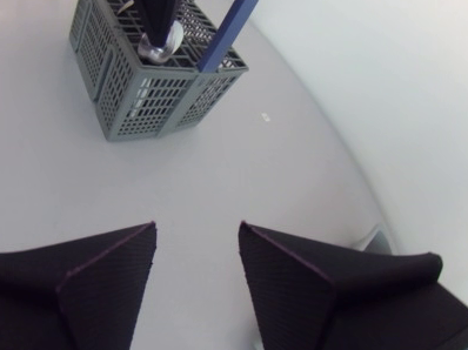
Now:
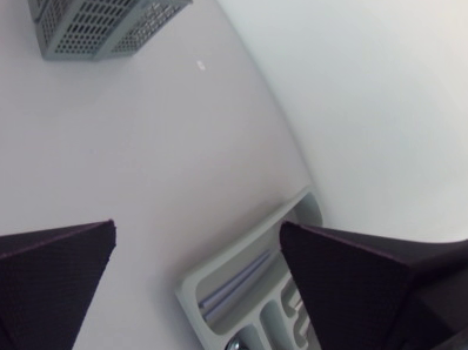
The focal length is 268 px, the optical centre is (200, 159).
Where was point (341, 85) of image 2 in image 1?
[399, 114]
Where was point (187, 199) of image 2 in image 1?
hidden
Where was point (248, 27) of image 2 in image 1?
[302, 67]
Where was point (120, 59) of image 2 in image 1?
[184, 130]
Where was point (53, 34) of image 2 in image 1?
[113, 119]
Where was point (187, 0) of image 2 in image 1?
[243, 68]
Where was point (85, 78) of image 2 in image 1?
[152, 154]
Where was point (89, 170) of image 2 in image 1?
[166, 247]
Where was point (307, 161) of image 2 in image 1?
[374, 197]
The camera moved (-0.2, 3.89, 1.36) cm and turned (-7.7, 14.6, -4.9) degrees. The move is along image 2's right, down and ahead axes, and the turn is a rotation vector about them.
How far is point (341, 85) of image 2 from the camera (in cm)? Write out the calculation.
Same point in image 1: (399, 114)
Lens distortion: too large to triangulate
Depth ≈ 57.8 cm
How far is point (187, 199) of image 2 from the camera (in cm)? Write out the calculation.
Same point in image 1: hidden, so can't triangulate
Depth ≈ 32.6 cm
